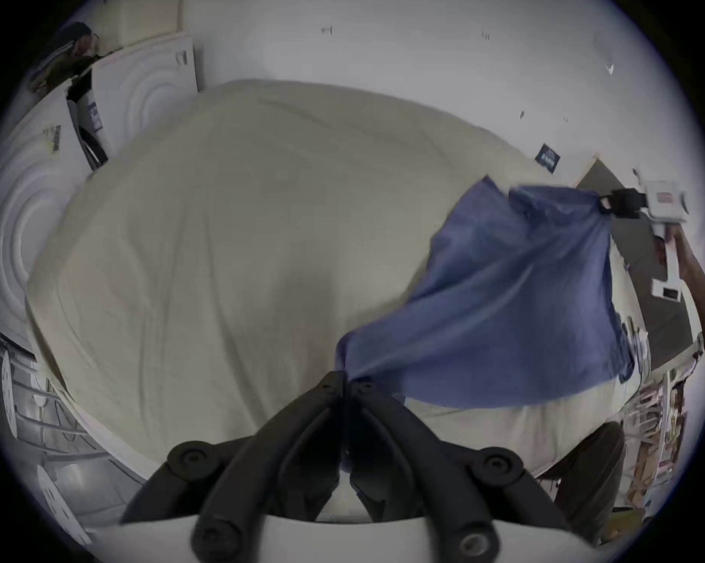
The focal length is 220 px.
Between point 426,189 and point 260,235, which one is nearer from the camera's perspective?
point 260,235

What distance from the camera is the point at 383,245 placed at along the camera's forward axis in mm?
212

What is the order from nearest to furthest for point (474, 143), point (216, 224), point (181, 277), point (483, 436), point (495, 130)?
point (483, 436)
point (181, 277)
point (216, 224)
point (474, 143)
point (495, 130)

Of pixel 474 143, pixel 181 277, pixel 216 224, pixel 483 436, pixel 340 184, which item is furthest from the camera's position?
pixel 474 143

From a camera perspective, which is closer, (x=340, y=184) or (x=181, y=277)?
(x=181, y=277)

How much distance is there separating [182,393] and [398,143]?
46.5 cm

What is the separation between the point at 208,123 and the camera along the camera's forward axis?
318 mm

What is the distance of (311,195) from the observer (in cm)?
23.0

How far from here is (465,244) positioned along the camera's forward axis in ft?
0.73

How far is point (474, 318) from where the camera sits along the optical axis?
16.7 cm

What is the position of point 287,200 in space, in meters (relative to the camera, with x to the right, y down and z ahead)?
(-0.072, -0.089, 0.221)

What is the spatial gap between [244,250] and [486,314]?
22.9 cm

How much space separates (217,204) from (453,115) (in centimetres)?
104.0

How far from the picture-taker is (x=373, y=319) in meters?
0.17

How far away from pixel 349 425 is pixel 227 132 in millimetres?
467

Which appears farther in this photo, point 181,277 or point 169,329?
point 181,277

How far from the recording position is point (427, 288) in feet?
0.59

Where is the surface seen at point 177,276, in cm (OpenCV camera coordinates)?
(-16.3, -0.5, 15.9)

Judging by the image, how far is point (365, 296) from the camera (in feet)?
0.60

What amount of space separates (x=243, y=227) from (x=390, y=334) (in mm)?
171

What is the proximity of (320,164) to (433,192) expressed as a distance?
0.16 m

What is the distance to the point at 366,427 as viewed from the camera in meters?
0.08

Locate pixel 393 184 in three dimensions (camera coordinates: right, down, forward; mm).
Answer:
(55, -129, 267)
